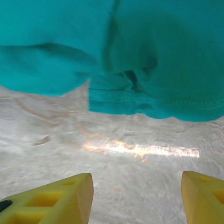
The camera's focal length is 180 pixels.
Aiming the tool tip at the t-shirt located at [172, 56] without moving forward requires 25 mm to the right and 53 mm up.
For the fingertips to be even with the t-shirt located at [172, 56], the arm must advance 61 mm.
